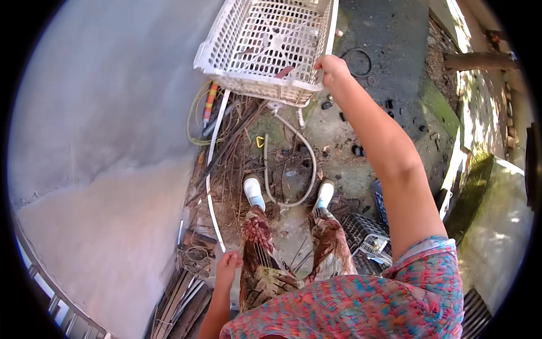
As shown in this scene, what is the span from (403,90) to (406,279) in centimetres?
118.1

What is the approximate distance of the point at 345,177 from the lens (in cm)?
100.1

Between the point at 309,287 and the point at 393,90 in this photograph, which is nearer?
the point at 309,287

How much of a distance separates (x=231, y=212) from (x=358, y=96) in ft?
3.10

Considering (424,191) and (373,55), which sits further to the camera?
(373,55)

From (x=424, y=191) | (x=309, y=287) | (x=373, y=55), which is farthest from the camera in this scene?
(x=373, y=55)

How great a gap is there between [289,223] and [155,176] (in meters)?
0.84

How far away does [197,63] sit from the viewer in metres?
0.34

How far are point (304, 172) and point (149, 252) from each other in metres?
0.94

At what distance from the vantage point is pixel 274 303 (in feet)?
0.81

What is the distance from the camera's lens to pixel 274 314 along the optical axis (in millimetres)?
184

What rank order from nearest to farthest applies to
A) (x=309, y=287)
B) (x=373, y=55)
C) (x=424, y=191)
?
(x=424, y=191) < (x=309, y=287) < (x=373, y=55)

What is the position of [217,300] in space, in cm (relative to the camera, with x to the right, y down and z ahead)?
(-14.9, 35.4, 34.5)

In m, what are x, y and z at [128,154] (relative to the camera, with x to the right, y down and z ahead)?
(-0.378, -0.034, 0.334)

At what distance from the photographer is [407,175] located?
0.20 metres

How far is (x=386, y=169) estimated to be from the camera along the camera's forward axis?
234 millimetres

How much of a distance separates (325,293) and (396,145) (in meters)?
0.24

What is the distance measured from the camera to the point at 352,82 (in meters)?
0.27

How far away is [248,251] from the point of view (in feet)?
1.83

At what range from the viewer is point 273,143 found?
3.034ft

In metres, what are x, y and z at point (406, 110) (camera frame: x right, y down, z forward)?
(0.883, -0.380, 0.855)

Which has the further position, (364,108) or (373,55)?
(373,55)

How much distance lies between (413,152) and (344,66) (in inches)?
8.27
